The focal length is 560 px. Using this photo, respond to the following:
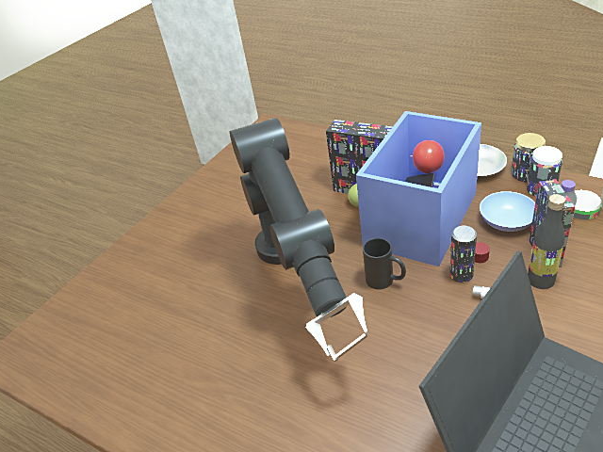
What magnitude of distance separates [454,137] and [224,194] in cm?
67.4

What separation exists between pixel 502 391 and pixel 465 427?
0.409ft

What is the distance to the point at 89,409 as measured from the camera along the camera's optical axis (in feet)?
3.75

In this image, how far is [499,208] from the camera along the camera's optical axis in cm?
141.2

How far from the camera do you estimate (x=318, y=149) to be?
5.765 feet

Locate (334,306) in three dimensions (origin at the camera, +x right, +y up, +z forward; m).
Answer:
(0.062, -0.149, 1.023)

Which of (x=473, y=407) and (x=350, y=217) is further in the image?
(x=350, y=217)

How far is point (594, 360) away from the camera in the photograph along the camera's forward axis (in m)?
1.04

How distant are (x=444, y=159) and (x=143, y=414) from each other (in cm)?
90.9

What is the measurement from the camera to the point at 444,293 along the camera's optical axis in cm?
123.4

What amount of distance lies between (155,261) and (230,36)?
1621 millimetres

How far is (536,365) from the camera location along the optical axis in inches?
41.23

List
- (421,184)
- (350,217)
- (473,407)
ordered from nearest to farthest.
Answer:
(473,407) < (421,184) < (350,217)

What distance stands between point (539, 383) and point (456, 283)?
0.30 meters

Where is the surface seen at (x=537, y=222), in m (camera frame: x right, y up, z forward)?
(0.542, 0.008, 1.246)

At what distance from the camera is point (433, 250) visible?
4.174ft

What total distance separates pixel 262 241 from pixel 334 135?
0.33m

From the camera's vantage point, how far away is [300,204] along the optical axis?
1126mm

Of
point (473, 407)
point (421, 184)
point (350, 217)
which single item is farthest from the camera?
point (350, 217)

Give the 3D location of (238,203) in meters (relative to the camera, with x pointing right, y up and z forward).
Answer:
(-0.178, 0.063, 1.596)

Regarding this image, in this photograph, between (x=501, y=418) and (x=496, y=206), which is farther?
(x=496, y=206)

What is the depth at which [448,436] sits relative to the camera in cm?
88.0
